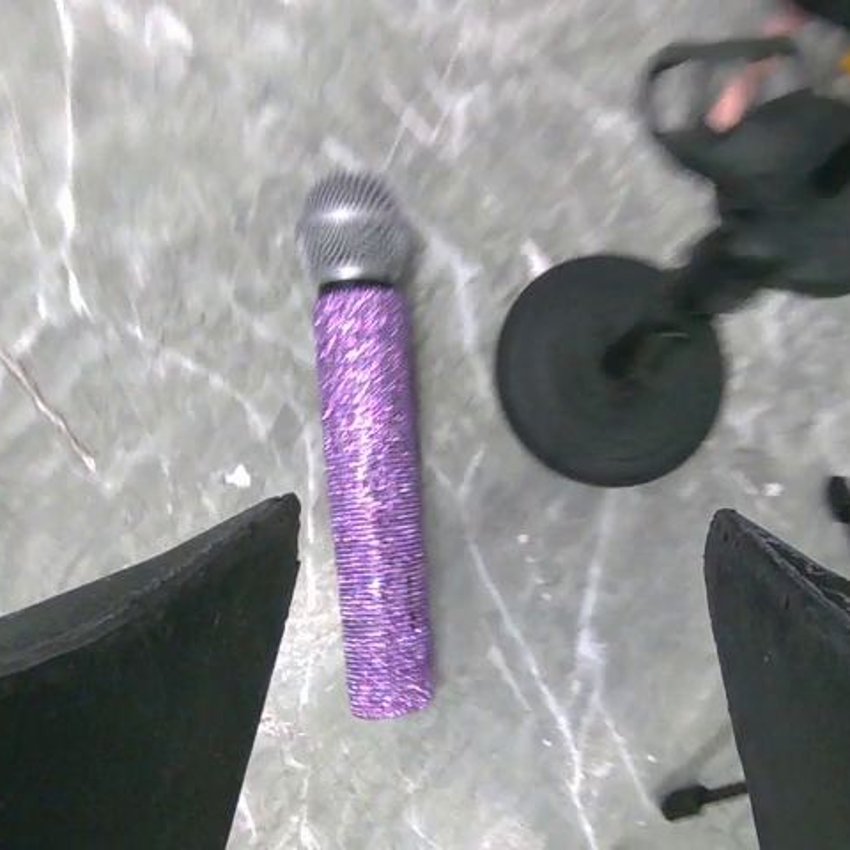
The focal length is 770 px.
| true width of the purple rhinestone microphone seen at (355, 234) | 4.0 centimetres |
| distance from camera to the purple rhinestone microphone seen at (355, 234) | 33.0 centimetres |
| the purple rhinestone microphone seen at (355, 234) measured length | 23.4 centimetres |
